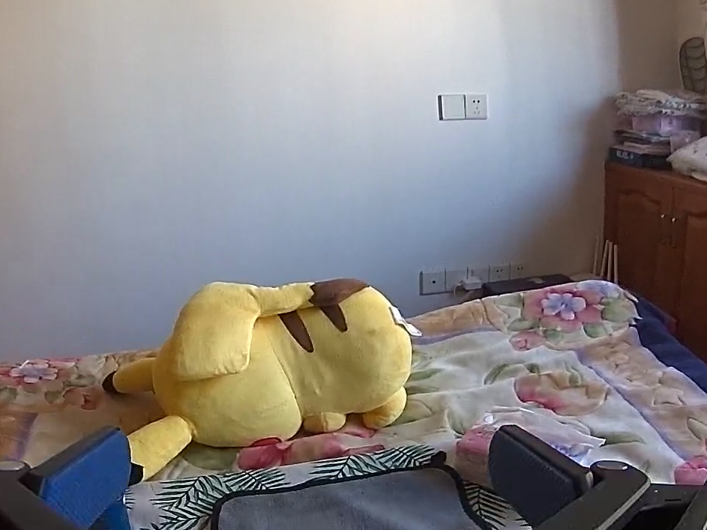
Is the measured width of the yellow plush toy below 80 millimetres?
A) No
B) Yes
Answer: A) No
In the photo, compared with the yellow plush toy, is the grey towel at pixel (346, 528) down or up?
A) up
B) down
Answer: B) down
